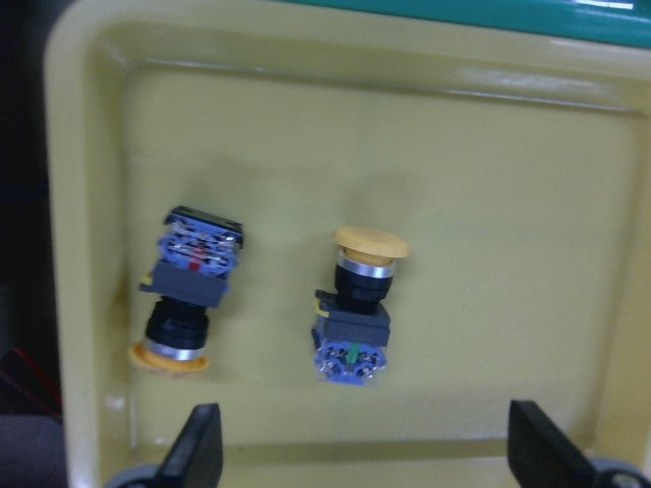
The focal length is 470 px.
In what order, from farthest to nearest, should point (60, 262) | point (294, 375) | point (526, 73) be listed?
point (294, 375), point (526, 73), point (60, 262)

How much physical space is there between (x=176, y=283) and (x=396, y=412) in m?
0.151

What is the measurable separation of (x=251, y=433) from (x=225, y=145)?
0.159 meters

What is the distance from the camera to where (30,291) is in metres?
0.235

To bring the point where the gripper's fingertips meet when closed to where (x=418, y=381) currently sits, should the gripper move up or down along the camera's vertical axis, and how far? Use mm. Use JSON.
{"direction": "down", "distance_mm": 23}

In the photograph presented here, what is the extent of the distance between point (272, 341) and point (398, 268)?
79mm

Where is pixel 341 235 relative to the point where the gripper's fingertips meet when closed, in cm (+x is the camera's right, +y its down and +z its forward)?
(-0.5, -6.2, 7.8)

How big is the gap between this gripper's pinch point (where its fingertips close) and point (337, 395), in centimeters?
11.5

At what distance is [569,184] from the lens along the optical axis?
264mm

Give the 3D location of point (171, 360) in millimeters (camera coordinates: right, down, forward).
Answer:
(-73, 54, 221)

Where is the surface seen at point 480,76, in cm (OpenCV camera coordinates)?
(7.4, -8.1, 23.0)

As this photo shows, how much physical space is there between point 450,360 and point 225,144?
0.175 meters

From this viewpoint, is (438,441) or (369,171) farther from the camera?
(438,441)

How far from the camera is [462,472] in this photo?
291 millimetres

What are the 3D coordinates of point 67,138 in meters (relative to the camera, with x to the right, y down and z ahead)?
(-0.108, -0.044, 0.197)

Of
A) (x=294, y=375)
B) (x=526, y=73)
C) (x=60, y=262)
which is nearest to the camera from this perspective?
(x=60, y=262)

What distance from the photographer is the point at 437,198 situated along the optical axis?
255mm

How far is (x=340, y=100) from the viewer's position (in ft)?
0.775

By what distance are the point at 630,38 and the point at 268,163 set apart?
0.602 ft

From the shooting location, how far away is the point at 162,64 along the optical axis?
0.218m

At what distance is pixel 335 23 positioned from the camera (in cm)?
20.2

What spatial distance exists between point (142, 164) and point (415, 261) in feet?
0.490

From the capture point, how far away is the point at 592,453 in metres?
0.305

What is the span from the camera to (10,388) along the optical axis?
233mm

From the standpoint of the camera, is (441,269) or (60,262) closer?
(60,262)

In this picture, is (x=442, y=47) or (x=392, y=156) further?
(x=392, y=156)

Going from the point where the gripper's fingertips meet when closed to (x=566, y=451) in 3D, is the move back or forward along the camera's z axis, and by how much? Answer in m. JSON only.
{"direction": "back", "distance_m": 0.046}
